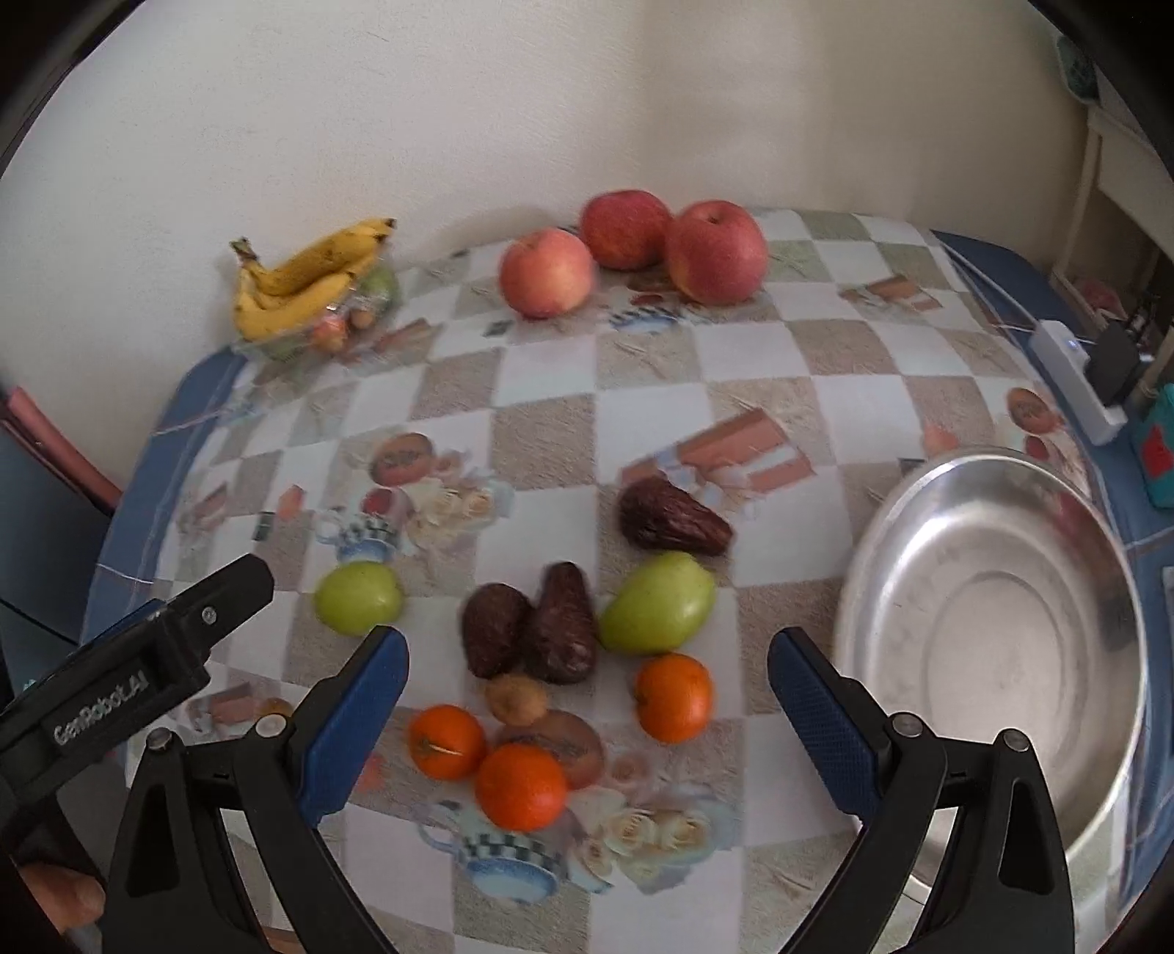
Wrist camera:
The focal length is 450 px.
<question>Tell me which is wider in reality: the big green pear-shaped fruit at (x=662, y=604) or the small tan fruit at (x=515, y=700).</question>
<answer>big green pear-shaped fruit</answer>
<question>Suppose the fingers open to 1.3 cm. Is the small brown fruit at (x=658, y=514) too wide to slip between them? Return a boolean.</question>
<answer>True</answer>
<question>What is the camera-frame offset (left/right, up/down, forward/back) of the small tan fruit at (x=515, y=700) relative to the big green pear-shaped fruit at (x=662, y=604)? Answer in centimetres. Positive means left and up and forward.</question>
<answer>6.0, -4.4, 0.2</answer>
<question>Toward the small brown fruit at (x=658, y=514) in the image: is the small tan fruit at (x=515, y=700) moved up or down?</question>
<answer>up</answer>
